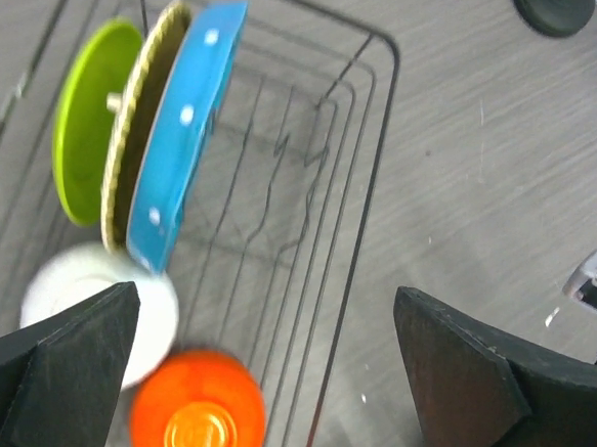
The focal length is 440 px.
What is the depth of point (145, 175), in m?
0.232
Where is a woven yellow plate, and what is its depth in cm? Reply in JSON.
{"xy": [137, 103], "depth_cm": 23.5}
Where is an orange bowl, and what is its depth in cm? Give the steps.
Pixel: (198, 414)
Edges: (130, 415), (264, 415)
Size in the image = 264 - 130 = 134 px
True size: about 10.1 cm
Depth = focal length * true size / size in the image = 440 * 10.1 / 134 = 33.2 cm
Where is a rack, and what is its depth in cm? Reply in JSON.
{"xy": [264, 256], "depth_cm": 42.1}
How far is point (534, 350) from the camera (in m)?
0.089
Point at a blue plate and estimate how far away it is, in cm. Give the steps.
Pixel: (204, 61)
Edges: (155, 122), (207, 139)
Size in the image = sqrt((207 - 155)^2 + (139 - 122)^2) = 55 px
True size: about 2.8 cm
Depth = focal length * true size / size in the image = 440 * 2.8 / 55 = 22.4 cm
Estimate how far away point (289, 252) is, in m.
0.426
